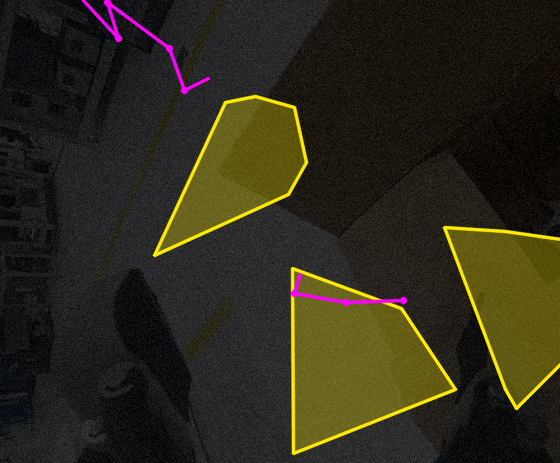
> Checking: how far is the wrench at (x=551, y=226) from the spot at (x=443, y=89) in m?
Taking depth into account, the wrench at (x=551, y=226) and the spot at (x=443, y=89) are 0.19 meters apart.
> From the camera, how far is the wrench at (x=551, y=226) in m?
The wrench at (x=551, y=226) has a depth from the camera of 0.29 meters.
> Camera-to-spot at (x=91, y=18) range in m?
The distance between the lens and the spot at (x=91, y=18) is 2.49 meters.
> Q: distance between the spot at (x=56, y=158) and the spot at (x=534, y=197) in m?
Measured point to point, the spot at (x=56, y=158) and the spot at (x=534, y=197) are 5.55 meters apart.
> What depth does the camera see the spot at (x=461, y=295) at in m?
The distance between the camera and the spot at (x=461, y=295) comes out to 0.21 meters.
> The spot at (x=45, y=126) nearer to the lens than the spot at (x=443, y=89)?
no
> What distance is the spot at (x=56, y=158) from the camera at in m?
Looking through the camera, the spot at (x=56, y=158) is about 4.73 meters away.
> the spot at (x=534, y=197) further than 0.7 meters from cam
no
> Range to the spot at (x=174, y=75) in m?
The spot at (x=174, y=75) lies at roughly 2.40 meters from the camera.
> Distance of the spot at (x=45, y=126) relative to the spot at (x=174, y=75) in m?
distance from the spot at (x=174, y=75) to the spot at (x=45, y=126) is roughly 1.64 meters
